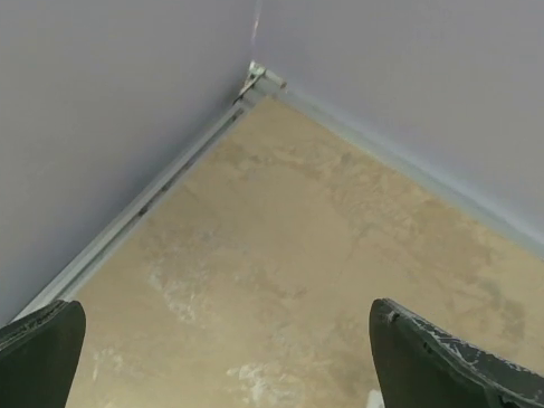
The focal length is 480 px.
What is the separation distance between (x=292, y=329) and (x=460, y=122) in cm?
32.4

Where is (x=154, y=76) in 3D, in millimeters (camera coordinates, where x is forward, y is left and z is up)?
(513, 126, 135)

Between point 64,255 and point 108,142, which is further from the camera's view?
point 64,255

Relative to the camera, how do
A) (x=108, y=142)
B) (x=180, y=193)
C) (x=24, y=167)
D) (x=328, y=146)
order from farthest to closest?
(x=328, y=146) → (x=180, y=193) → (x=108, y=142) → (x=24, y=167)

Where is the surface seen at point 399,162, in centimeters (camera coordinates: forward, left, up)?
(67.7, -17.5, 5.6)

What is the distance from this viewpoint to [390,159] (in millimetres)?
678

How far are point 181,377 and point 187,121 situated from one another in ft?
1.064

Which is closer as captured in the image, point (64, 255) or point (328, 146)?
point (64, 255)

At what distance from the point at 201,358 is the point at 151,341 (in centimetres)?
5.7

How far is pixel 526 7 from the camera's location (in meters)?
0.470

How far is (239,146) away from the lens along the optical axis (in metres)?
0.652

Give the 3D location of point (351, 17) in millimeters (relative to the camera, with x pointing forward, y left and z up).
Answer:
(586, -93, 221)

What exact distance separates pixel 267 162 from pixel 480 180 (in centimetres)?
28.1

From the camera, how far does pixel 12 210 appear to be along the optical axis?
1.391 feet

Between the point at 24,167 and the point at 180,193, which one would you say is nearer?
the point at 24,167

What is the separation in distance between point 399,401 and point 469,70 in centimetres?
50.7

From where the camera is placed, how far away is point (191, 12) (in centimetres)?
51.0

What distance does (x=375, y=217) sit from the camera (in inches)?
24.57

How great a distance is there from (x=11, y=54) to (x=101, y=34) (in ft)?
0.290

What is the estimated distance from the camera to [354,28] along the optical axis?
0.593m

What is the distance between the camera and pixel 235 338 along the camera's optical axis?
51.8 cm

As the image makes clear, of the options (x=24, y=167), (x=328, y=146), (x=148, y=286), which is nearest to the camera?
(x=24, y=167)

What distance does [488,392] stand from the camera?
0.078 metres
